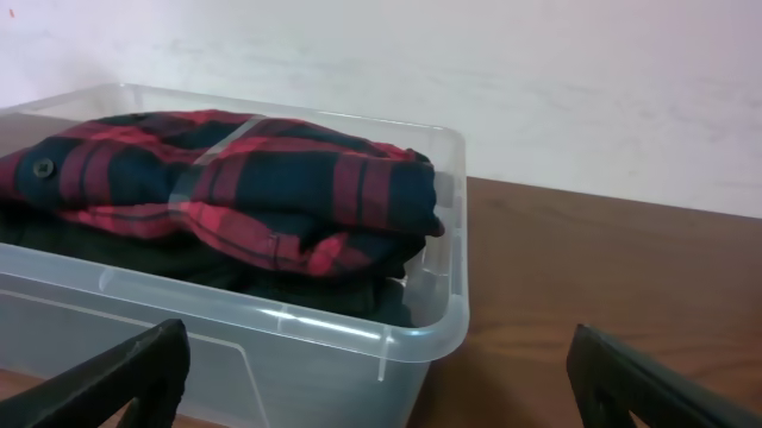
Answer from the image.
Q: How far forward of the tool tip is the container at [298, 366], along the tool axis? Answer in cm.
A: approx. 7.1 centimeters
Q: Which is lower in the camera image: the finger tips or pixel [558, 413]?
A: pixel [558, 413]
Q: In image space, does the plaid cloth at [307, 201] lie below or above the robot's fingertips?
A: above
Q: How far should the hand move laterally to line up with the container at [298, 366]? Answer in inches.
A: left 1.6 inches
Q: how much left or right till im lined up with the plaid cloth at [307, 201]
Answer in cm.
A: left 3.7 centimeters
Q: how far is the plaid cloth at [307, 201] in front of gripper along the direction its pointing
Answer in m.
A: approx. 0.114 meters
